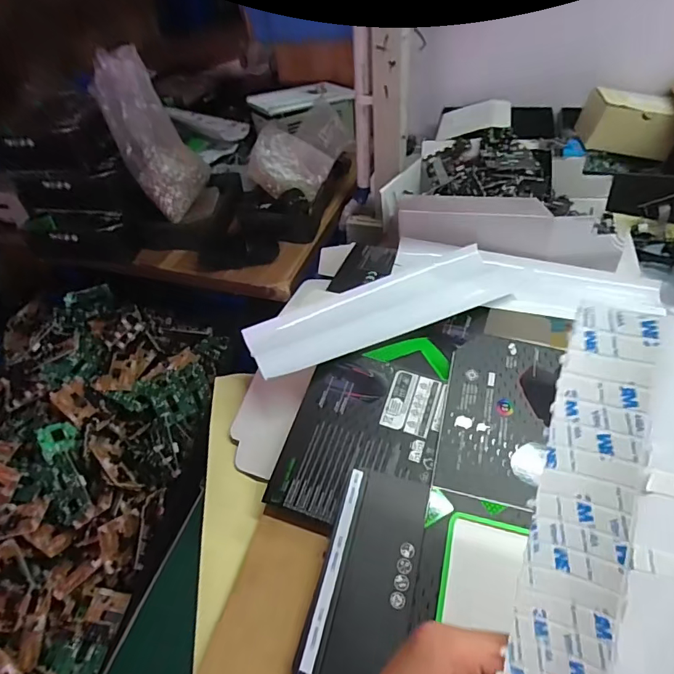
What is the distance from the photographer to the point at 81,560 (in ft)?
1.658

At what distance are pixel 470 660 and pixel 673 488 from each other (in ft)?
0.417

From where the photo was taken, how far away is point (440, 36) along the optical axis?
32.43 inches

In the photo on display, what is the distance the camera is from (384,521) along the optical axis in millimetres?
371

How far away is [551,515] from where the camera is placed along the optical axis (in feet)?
0.755

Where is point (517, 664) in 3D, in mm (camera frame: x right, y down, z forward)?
(88, 159, 228)

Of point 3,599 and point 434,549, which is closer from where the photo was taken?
point 434,549

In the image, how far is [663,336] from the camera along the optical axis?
8.90 inches

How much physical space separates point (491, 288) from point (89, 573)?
526 mm

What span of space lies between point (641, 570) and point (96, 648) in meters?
0.491

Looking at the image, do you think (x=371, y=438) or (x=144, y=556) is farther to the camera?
(x=144, y=556)

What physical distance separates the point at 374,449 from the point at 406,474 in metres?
0.035

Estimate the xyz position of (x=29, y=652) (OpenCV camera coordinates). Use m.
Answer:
(-0.301, 0.310, 0.460)

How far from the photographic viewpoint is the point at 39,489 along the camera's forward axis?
1.795 feet

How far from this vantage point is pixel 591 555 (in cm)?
22.6

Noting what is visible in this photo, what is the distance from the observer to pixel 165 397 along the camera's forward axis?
2.053 ft

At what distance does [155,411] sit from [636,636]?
21.61 inches

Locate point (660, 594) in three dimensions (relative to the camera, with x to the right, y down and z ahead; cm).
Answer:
(14.8, 11.8, 21.5)

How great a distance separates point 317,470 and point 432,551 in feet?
0.373

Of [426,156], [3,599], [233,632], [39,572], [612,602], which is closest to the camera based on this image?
[612,602]

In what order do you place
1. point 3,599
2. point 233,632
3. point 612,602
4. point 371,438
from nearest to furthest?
point 612,602
point 233,632
point 371,438
point 3,599

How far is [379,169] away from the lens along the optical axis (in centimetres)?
67.5
